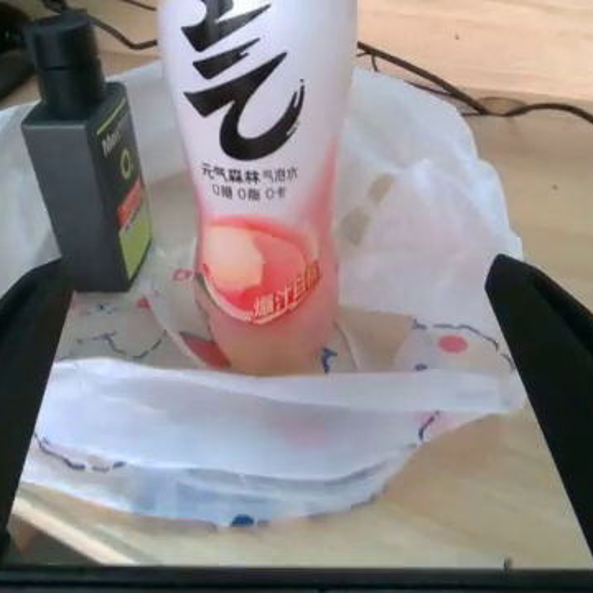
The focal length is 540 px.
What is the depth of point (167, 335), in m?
0.26
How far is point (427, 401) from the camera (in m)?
0.17
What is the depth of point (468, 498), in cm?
20.7
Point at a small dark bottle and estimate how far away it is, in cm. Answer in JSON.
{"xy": [91, 165], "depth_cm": 24.8}
